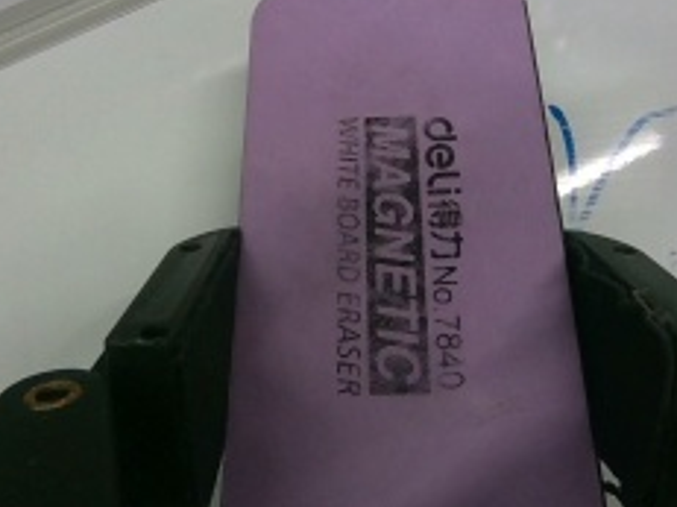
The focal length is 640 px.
Question: Along the viewing direction, how far away is the point at (479, 276)? Report lengths in cm. Digits only.
Answer: 8.6

Question: Along the viewing direction, how far away is the point at (467, 60)? Report lengths in cm. Digits only.
Answer: 10.0

Question: Along the viewing direction, how far away is the point at (341, 449)? Report lengths in cm. Digits only.
Answer: 7.9

Question: Along the viewing direction, how far away is the point at (467, 51)? Report lengths in cm. Digits only.
Answer: 10.0

Question: Along the viewing direction, how far away is the point at (109, 426)? Report lengths in cm. Digits only.
Answer: 6.1

Question: Along the viewing direction, how far away is the point at (347, 276)? Report lengths in cm. Digits only.
Answer: 8.8

Question: For the log: distance between the point at (467, 51) and the point at (449, 490)? Report lengths in cm. Digits only.
Answer: 6.5

